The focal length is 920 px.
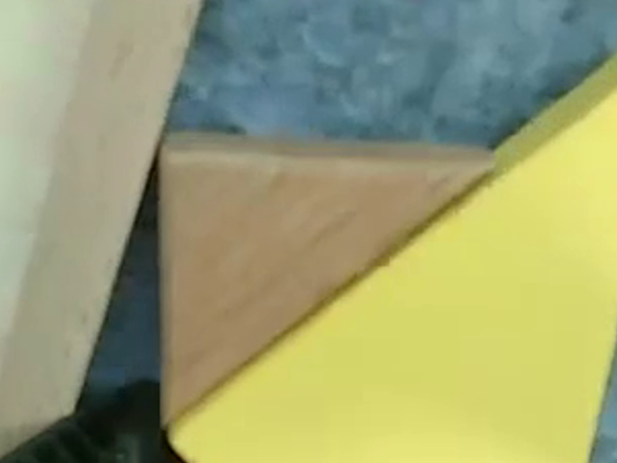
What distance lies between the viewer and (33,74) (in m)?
0.098

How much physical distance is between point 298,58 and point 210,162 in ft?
0.052

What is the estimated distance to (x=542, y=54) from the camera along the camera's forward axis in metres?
0.103

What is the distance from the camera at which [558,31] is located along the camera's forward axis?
0.102 metres

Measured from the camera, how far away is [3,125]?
0.328 ft

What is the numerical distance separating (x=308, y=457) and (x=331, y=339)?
0.052 ft

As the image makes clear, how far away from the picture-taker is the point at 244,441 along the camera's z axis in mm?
107

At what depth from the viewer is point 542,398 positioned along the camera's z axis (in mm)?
107

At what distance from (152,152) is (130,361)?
0.100ft

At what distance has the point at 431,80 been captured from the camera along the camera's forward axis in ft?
0.339

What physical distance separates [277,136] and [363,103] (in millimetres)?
10

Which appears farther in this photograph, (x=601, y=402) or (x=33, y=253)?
(x=601, y=402)

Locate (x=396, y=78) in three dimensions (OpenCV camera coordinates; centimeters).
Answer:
(1.0, -1.7, 10.3)

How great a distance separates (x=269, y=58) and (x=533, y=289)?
38 millimetres

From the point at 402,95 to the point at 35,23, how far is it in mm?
41

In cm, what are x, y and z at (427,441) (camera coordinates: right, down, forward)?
(1.4, 2.4, 10.9)

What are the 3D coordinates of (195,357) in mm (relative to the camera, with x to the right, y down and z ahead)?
(-13, 14, 104)

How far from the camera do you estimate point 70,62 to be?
0.098 meters

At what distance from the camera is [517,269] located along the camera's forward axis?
0.101m
